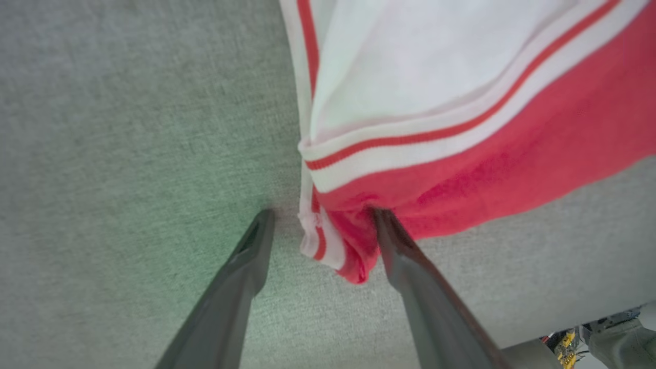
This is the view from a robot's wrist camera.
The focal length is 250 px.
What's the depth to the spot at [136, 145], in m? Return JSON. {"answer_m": 0.083}
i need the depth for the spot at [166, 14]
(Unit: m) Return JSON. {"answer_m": 0.070}
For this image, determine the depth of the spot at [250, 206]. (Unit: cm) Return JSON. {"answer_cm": 9.6}
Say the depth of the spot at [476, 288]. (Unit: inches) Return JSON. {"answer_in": 5.2}
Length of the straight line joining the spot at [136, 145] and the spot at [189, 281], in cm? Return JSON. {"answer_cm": 6.0}
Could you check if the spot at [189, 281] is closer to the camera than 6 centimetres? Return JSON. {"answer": false}
